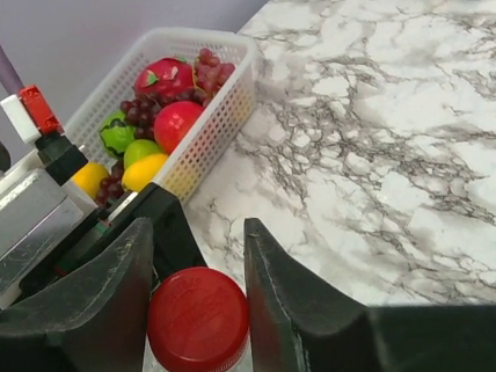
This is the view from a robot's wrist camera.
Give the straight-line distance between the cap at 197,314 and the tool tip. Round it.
Roughly 1 inch.
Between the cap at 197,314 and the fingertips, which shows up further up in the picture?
The fingertips are further up in the picture.
